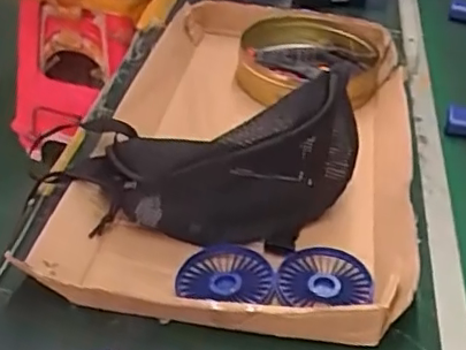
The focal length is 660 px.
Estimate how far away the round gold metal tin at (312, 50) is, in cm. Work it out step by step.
Edge pixels: (239, 58), (379, 61)
Real size: about 19.2 cm
Size in the image = sqrt((379 - 239)^2 + (61 - 58)^2) = 140 px
Depth = focal length * real size / size in the image = 660 * 19.2 / 140 = 90.5 cm
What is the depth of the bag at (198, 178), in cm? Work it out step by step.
Edge pixels: (44, 178), (353, 111)
Real size: about 31.3 cm
Size in the image = sqrt((353 - 44)^2 + (178 - 111)^2) = 316 px
Depth = focal length * real size / size in the image = 660 * 31.3 / 316 = 65.4 cm
